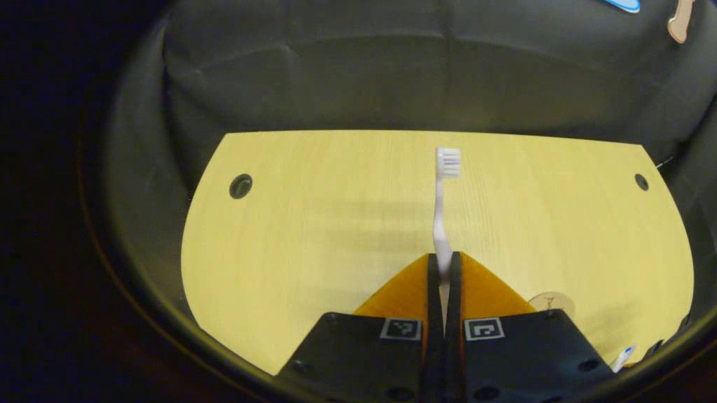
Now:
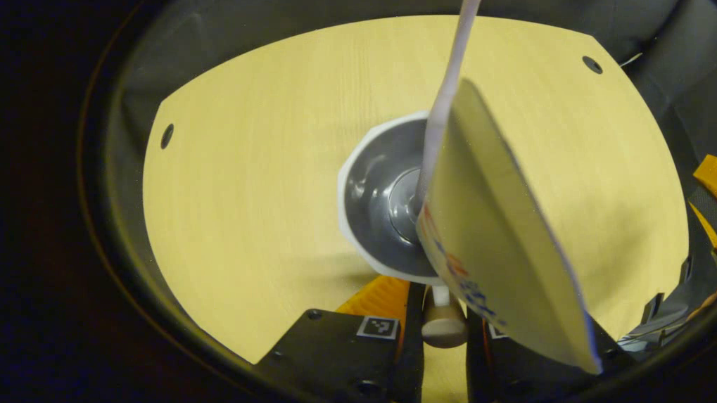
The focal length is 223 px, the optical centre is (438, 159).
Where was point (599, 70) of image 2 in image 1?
[646, 187]
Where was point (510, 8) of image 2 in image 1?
[584, 124]
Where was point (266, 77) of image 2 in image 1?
[379, 175]
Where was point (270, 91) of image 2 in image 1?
[388, 195]
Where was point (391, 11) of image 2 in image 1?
[491, 123]
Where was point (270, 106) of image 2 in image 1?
[391, 213]
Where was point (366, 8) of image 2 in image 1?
[470, 115]
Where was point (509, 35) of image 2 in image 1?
[584, 158]
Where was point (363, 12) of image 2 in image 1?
[467, 119]
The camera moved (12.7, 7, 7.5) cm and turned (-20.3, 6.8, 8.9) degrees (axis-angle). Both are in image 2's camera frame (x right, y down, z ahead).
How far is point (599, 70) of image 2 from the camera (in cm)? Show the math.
In image 1: (646, 187)
Lens distortion: too large to triangulate
Estimated depth ≈ 37.0 cm
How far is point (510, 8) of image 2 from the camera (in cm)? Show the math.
In image 1: (584, 124)
Lens distortion: too large to triangulate
Estimated depth ≈ 38.5 cm
